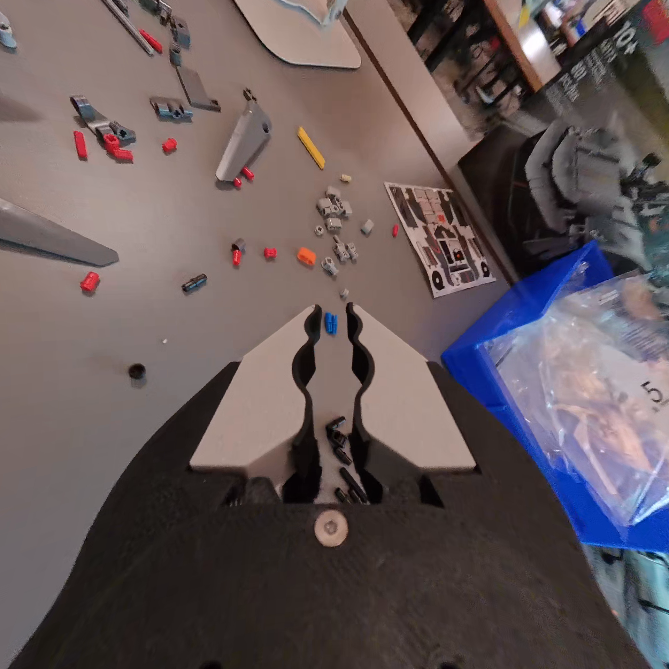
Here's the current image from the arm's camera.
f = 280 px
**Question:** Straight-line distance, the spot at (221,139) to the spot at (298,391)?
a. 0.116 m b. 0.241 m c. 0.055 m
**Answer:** b. 0.241 m

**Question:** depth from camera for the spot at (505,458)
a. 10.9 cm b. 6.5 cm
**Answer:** b. 6.5 cm

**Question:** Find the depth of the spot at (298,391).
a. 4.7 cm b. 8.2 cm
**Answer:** b. 8.2 cm

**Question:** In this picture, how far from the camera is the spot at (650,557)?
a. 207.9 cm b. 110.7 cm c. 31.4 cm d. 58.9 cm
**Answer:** a. 207.9 cm

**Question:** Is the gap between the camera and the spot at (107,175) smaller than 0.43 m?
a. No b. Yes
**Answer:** b. Yes

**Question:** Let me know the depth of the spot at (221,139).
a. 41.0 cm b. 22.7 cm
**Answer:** b. 22.7 cm

